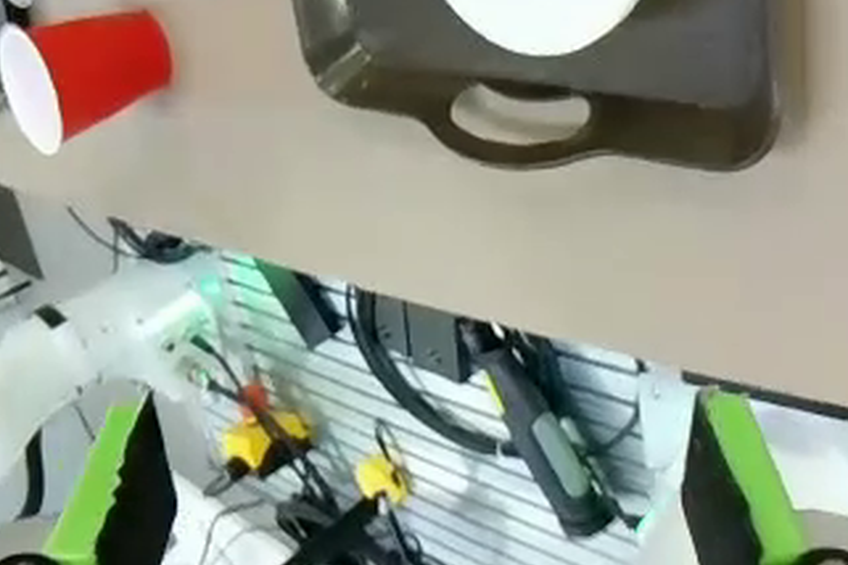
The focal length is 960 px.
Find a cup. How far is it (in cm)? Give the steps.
Pixel: (75, 72)
Edge pixels: (80, 19), (91, 124)
Size in the image = √((91 − 80)² + (124 − 19)²) = 106 px
True size ≈ 7.9 cm
Distance from the camera = focal length × true size / size in the image = 960 × 7.9 / 106 = 71.5 cm
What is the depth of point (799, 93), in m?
0.361
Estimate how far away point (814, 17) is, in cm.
34.5
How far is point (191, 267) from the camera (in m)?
1.137
